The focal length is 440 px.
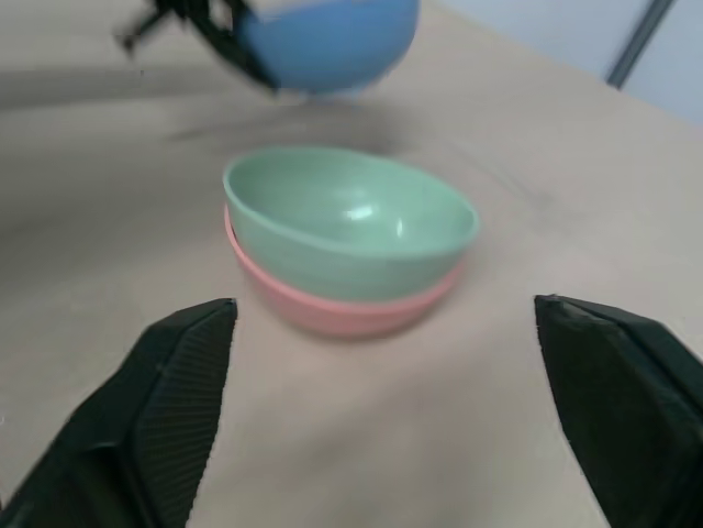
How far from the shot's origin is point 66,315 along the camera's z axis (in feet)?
0.767

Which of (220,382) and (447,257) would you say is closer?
(220,382)

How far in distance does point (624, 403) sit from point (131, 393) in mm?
74

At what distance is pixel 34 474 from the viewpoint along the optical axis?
0.055 meters

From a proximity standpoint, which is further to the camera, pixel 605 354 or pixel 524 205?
pixel 524 205

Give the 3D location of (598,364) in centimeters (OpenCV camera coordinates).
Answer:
(4.3, 1.7, 7.3)

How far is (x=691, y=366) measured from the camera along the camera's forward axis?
6.3 centimetres

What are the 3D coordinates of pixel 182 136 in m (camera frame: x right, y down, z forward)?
(-0.136, -0.106, 0.360)

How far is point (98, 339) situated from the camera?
22.6cm

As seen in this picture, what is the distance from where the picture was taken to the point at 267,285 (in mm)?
223

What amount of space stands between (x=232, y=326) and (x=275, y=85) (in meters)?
0.253

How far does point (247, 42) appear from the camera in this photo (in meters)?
0.287

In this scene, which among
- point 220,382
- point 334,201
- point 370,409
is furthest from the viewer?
point 334,201

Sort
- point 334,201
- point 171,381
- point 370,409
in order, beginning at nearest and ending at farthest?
point 171,381, point 370,409, point 334,201

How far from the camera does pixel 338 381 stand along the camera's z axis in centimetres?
22.6

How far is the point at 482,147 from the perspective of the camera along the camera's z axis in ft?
1.432

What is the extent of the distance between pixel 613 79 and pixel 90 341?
950mm

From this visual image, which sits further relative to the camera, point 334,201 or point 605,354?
point 334,201

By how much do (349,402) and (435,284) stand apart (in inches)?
3.01

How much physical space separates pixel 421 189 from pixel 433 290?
0.086 meters

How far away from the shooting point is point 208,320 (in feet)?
0.274

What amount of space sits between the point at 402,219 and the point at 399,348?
0.092 m

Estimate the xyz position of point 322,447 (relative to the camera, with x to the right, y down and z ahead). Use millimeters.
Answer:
(-11, 84, 198)
